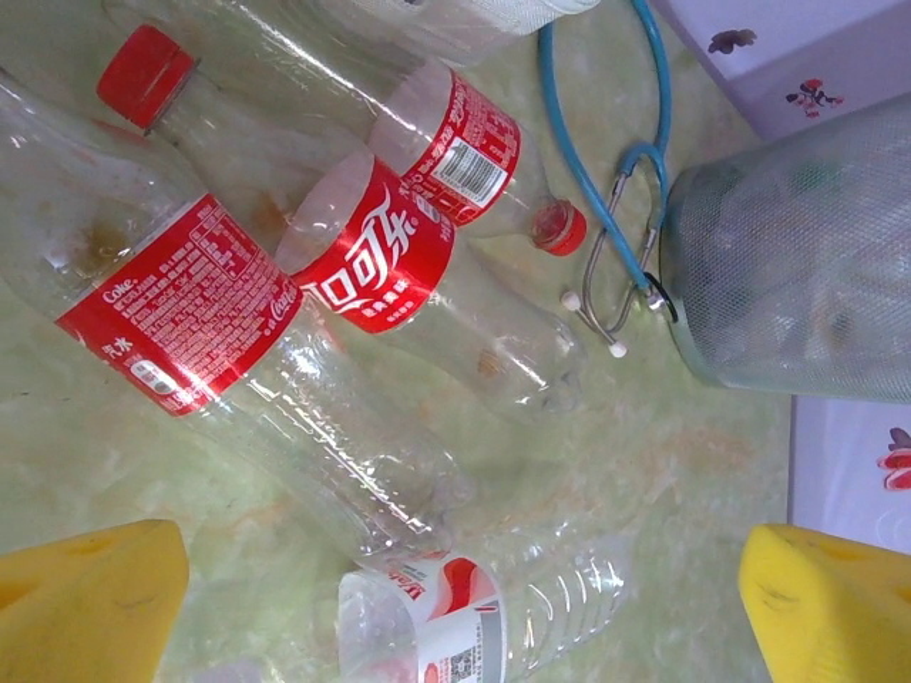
> Jaw opening for the red Coke label at x=197, y=306? In cm, please. Leave out the unit.
5.5
> Which is further off, the red Coke label at x=197, y=306 or the smaller bottle at x=470, y=160?
smaller bottle
